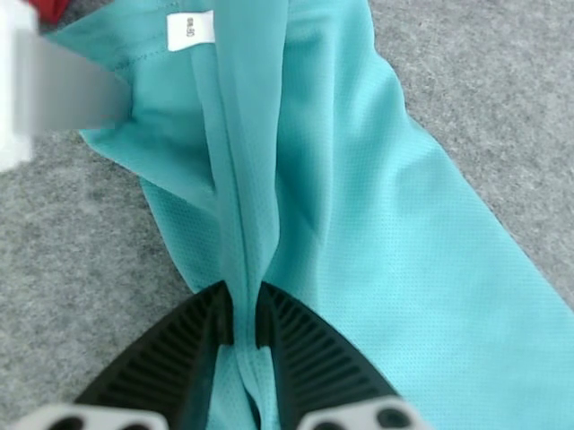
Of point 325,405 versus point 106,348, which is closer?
point 325,405

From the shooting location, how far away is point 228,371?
0.416 ft

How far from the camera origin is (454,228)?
0.154 meters

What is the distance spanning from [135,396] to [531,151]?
0.596 feet

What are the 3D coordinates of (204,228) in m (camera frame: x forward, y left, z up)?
(0.140, 0.026, -0.006)

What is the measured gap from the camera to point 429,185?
15.5 cm

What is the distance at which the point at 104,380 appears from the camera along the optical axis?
0.083m

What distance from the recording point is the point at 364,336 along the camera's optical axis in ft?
0.474

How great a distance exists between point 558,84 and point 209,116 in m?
0.162

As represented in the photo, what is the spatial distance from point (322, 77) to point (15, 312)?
139 mm

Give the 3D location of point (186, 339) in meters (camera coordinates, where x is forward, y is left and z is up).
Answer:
(0.098, 0.023, -0.031)

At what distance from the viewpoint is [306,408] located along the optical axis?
80 mm

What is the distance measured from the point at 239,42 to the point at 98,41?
5.0 centimetres

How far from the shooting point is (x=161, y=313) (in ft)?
0.494

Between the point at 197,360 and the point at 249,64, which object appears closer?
the point at 197,360

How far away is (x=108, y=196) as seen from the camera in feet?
0.513

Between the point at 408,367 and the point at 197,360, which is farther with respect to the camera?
the point at 408,367

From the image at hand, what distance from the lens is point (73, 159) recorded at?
0.158 meters

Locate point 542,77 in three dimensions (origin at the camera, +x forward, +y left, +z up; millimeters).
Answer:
(188, -120, 61)

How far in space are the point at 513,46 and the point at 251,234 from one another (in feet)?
0.508

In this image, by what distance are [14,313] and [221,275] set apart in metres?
0.077
